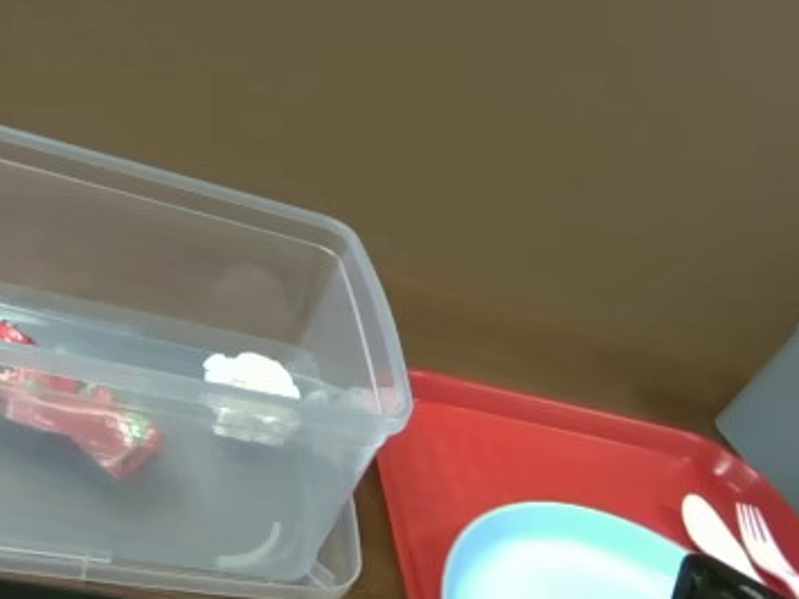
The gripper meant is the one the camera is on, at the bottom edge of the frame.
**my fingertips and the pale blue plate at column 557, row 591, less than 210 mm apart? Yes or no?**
No.

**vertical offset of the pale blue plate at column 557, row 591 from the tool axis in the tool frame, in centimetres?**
19.9 cm down.

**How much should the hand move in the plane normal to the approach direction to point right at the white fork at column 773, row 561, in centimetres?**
26.9 cm right, then 23.9 cm down.

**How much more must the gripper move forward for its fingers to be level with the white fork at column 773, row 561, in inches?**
Around 10.2 in.

